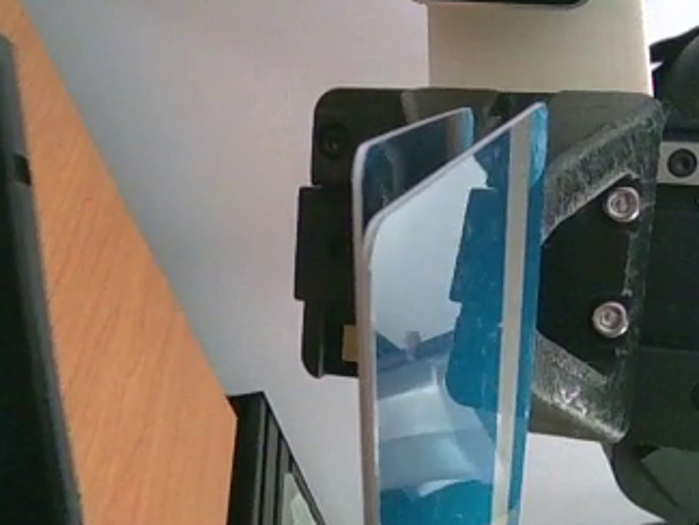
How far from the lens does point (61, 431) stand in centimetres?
19.1

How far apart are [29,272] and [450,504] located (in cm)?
13.7

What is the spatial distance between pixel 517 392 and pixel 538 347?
0.021 m

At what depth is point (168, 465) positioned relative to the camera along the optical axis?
444 millimetres

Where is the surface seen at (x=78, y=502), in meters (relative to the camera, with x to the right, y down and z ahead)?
(-0.062, 0.055, 0.191)

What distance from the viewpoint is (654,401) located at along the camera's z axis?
16.4 centimetres

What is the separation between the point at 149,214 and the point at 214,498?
17.9 centimetres

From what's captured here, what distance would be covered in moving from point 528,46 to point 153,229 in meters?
0.393

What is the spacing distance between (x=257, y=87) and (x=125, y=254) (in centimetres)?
12.0

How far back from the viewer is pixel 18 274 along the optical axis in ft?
0.637

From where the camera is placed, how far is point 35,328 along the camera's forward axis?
0.193 metres

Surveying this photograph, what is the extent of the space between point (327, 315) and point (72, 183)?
10.15 inches

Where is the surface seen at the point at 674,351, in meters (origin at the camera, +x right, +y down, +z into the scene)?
(0.065, 0.018, 0.163)

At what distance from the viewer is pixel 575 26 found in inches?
7.01

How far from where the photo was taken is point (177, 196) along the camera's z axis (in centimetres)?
52.6

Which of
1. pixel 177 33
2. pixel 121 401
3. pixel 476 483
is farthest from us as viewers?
pixel 177 33

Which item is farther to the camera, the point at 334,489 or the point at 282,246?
the point at 334,489

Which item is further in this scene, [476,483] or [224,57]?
[224,57]

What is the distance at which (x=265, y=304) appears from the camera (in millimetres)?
584

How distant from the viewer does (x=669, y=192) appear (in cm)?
17.8

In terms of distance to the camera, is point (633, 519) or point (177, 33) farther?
point (633, 519)

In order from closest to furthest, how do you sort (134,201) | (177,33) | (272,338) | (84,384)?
(84,384) → (177,33) → (134,201) → (272,338)

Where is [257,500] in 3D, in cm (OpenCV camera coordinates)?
(-6.4, 16.5, 57.4)
